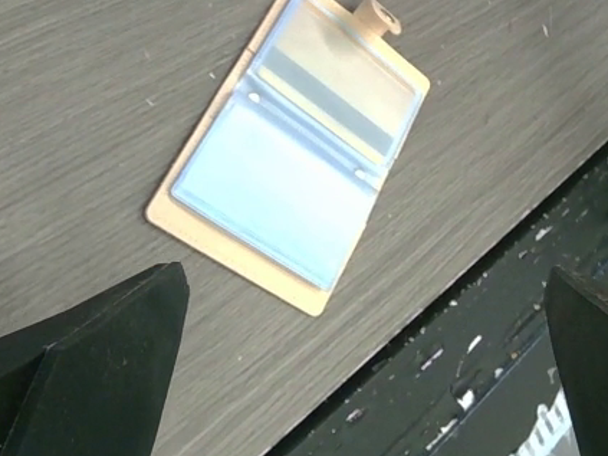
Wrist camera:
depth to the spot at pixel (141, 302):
125 mm
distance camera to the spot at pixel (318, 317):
334 mm
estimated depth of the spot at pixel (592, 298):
113 mm
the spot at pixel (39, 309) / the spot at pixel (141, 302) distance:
173 mm
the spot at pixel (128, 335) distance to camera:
119 mm
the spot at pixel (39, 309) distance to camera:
278 mm
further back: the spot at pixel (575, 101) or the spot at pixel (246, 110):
the spot at pixel (575, 101)
